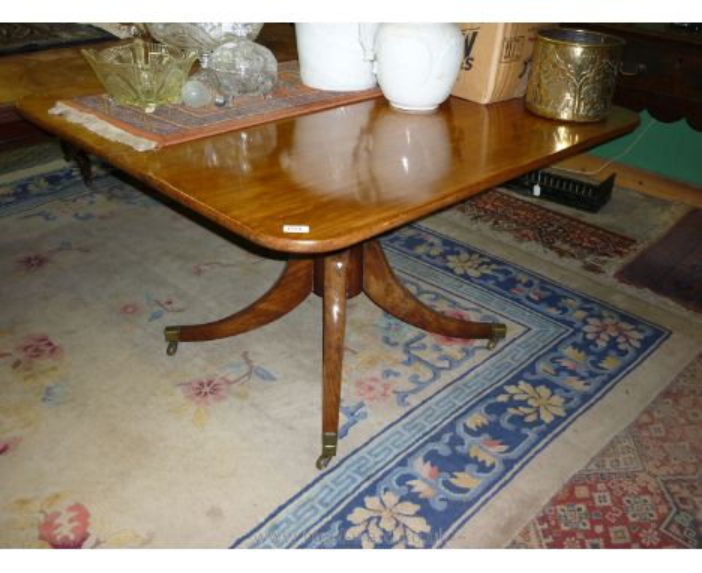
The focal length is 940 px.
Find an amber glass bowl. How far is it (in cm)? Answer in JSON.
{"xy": [141, 72], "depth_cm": 228.4}
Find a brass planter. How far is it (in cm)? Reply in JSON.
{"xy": [573, 74], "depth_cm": 227.8}
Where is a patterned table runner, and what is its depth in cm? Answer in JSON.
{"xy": [207, 116], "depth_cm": 227.5}
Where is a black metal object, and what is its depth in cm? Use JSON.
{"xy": [564, 189], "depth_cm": 377.6}
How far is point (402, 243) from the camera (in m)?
3.393
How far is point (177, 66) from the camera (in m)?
2.326
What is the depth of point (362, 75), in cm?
247.1
